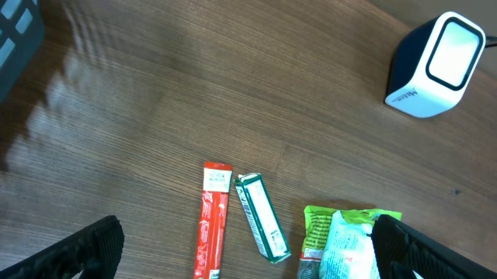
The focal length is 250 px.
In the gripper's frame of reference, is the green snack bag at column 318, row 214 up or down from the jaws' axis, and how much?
The up/down offset of the green snack bag at column 318, row 214 from the tool axis, in the end effector's frame, is 14 cm down.

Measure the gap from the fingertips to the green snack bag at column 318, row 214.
From the fingertips, the distance to the green snack bag at column 318, row 214 comes to 24 cm.

